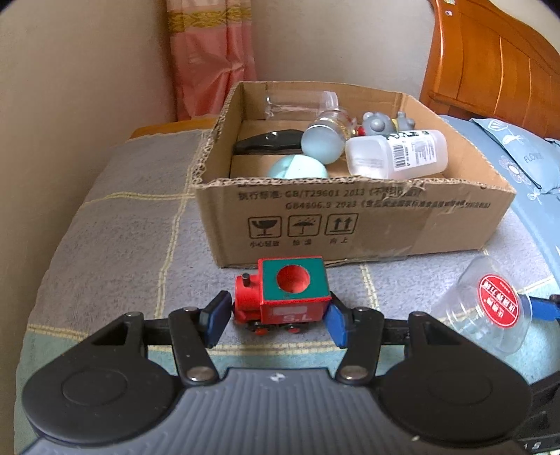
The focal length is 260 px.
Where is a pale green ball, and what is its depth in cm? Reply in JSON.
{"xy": [298, 168], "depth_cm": 20.6}
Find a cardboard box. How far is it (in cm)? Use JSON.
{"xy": [350, 217], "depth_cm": 15.3}
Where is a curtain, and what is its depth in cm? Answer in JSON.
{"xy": [209, 59], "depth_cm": 54.0}
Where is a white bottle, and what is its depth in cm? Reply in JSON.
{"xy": [399, 154], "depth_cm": 18.3}
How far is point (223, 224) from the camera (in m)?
0.150
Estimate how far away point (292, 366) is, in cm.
14.2
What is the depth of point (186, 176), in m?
0.260
